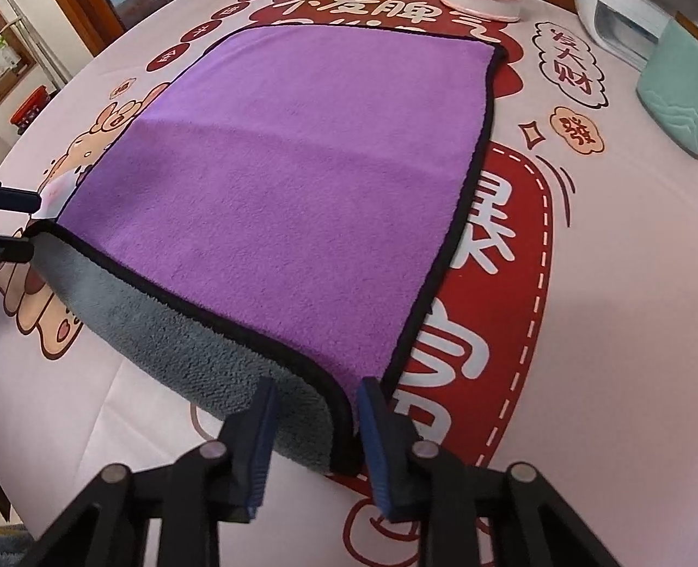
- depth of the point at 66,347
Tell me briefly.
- It's 158 mm away.
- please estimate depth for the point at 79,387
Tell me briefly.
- Maybe 147 mm.
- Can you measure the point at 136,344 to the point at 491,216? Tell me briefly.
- Close to 200 mm.
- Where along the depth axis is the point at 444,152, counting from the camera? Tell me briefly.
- Looks like 183 mm.
